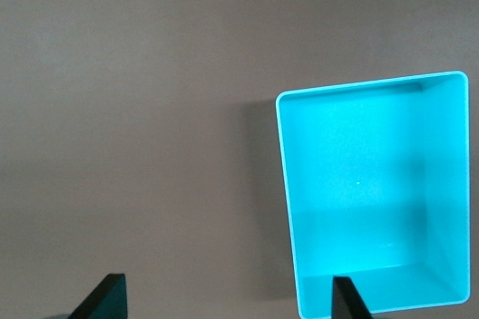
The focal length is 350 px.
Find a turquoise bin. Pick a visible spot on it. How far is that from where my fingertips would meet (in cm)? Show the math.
Where the fingertips would meet: at (232, 284), depth ≈ 16.4 cm
Turquoise bin: at (375, 150), depth ≈ 53.7 cm
Forward = object depth - fingertip depth = 53.7 - 16.4 = 37.3 cm
Right of the fingertips ≈ 19.4 cm
Down from the fingertips ≈ -6.8 cm
Straight-line distance = sqrt(forward^2 + right^2 + down^2) = sqrt(37.3^2 + 19.4^2 + (-6.8)^2) = 42.6 cm
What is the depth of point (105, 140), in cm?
53.4
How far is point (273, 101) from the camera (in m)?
0.53
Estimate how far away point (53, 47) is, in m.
0.51
